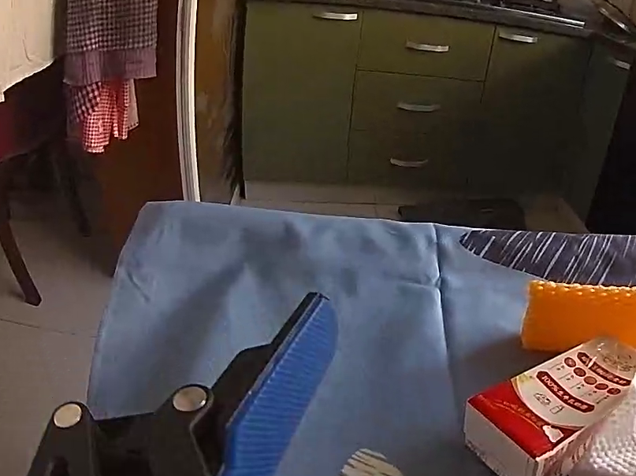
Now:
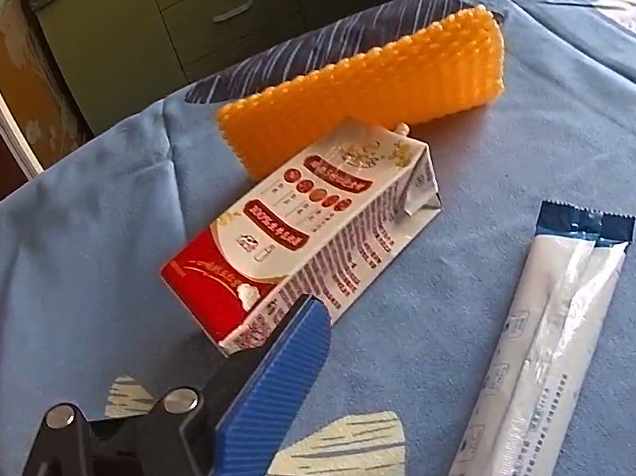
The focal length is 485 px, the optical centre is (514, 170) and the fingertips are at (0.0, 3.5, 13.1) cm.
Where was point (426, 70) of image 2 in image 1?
out of view
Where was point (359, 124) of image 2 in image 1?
[614, 340]
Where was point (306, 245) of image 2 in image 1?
[593, 411]
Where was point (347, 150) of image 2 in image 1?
[606, 355]
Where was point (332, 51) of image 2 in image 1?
[588, 266]
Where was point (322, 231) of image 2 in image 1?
[603, 406]
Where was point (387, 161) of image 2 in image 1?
out of view
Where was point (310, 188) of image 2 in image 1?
[584, 374]
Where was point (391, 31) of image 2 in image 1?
[634, 268]
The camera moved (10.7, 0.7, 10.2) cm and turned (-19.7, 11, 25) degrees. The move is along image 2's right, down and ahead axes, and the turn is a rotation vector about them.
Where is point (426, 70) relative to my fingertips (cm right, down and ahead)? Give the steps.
Same point in image 1: out of view, so can't triangulate
Depth ≈ 21.7 cm
Right of the camera = (x − centre x) × depth ÷ focal length = (426 − 514) × 21.7 ÷ 485 = -3.9 cm
Down from the camera = (y − centre y) × depth ÷ focal length = (70 − 170) × 21.7 ÷ 485 = -4.5 cm
From the fingertips = (right, down, depth) − fingertips = (-3.9, -4.5, 21.7) − (0.0, 3.5, 13.1) = (-3.9, -8.0, 8.6) cm
Between the fingers? no
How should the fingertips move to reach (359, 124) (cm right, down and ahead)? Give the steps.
Same point in image 1: (614, 340)
Lens distortion: too large to triangulate
Depth ≈ 21.2 cm
Right of the camera ≈ -7.0 cm
Down from the camera ≈ -2.1 cm
From the fingertips = (right, down, depth) − fingertips = (-7.0, -2.1, 21.2) − (0.0, 3.5, 13.1) = (-7.0, -5.6, 8.1) cm
Between the fingers? no
